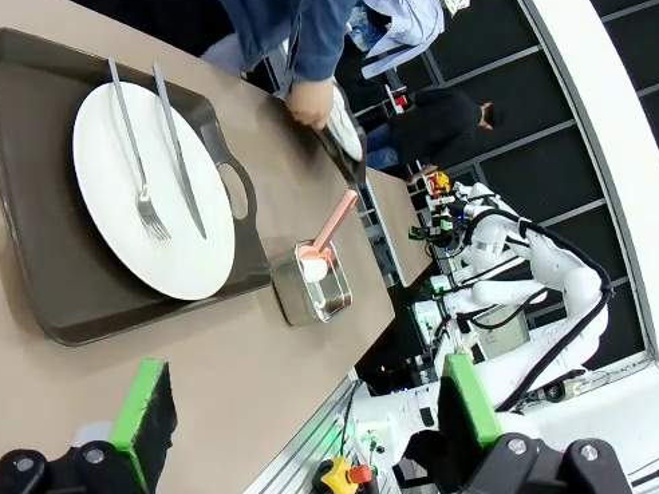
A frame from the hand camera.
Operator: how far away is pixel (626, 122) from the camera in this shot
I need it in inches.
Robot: The depth is 161.2 in.
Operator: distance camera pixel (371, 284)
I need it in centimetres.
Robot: Pixel (371, 284) sits about 120.3 cm away.
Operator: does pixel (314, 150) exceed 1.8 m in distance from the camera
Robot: no
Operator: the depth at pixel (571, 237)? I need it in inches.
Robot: About 186.6 in from the camera.
